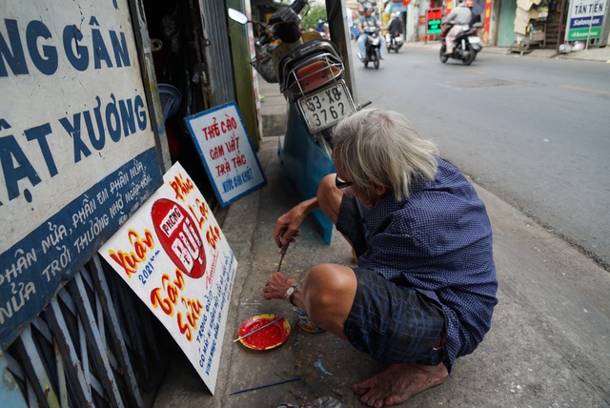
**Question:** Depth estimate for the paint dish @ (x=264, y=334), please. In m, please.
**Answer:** 1.808 metres.

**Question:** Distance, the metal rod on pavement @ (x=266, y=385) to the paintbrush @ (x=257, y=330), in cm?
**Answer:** 22.0 centimetres.

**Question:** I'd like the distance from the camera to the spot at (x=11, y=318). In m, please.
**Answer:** 1.157 metres.

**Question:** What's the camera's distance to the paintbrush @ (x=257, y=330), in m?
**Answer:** 1.812 metres.

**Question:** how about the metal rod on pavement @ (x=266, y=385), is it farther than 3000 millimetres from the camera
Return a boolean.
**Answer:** False

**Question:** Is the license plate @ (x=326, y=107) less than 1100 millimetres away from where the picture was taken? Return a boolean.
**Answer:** False

